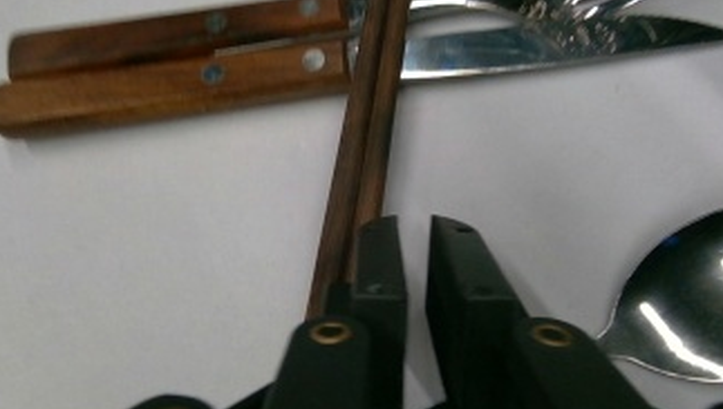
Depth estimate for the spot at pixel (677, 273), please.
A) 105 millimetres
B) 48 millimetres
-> A
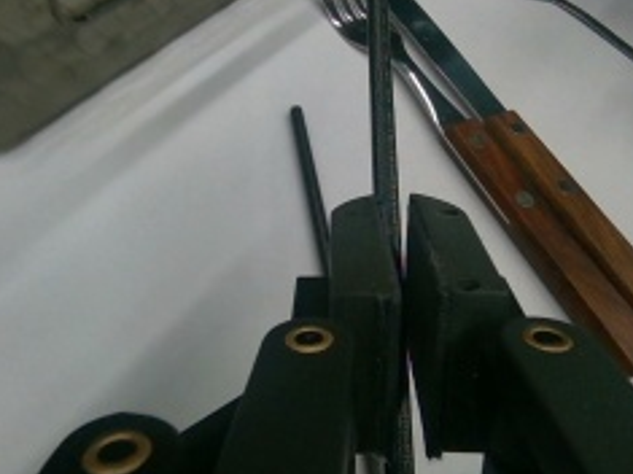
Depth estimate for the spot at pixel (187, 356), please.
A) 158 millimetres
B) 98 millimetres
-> A
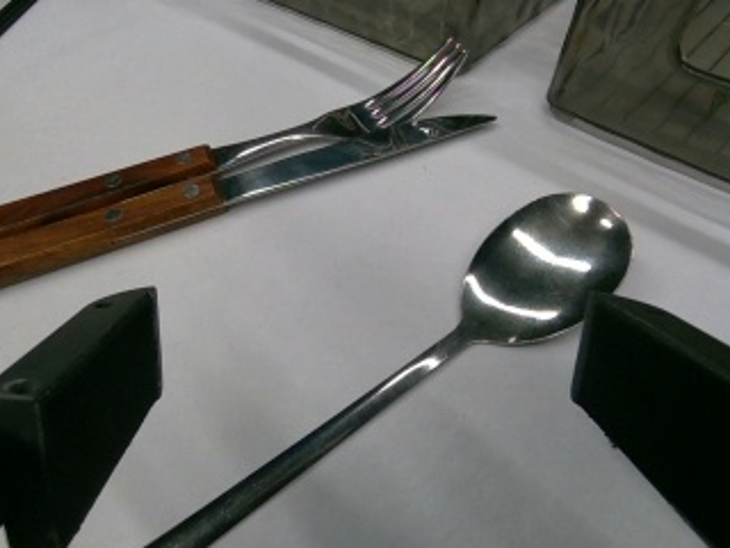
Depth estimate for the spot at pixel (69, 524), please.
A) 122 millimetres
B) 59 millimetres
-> B
